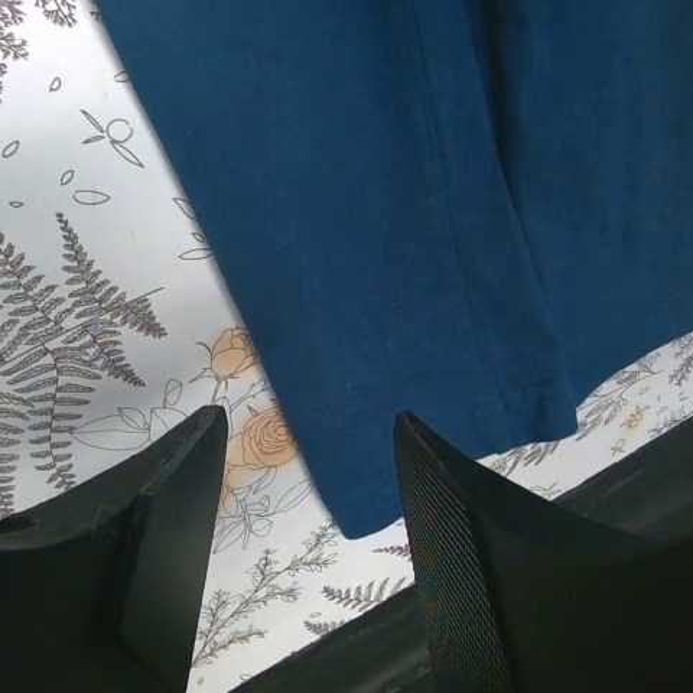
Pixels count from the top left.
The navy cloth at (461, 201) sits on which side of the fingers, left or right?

right

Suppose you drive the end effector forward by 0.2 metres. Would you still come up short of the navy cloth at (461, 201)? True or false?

false

